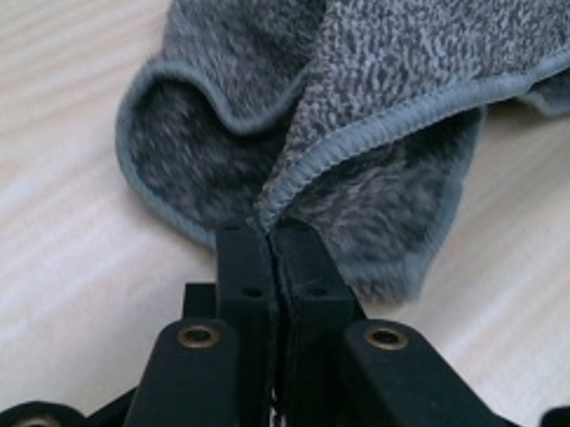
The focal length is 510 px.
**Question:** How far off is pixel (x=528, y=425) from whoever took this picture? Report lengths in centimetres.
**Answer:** Around 14.6 centimeters.

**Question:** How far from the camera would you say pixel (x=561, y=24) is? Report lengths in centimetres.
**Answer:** 15.6 centimeters.

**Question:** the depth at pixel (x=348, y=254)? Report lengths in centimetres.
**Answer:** It's 15.3 centimeters away.

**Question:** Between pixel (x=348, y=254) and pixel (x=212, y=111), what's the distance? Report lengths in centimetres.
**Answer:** approx 6.8 centimeters

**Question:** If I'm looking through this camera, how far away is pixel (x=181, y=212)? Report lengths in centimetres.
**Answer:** Maybe 15.4 centimeters.

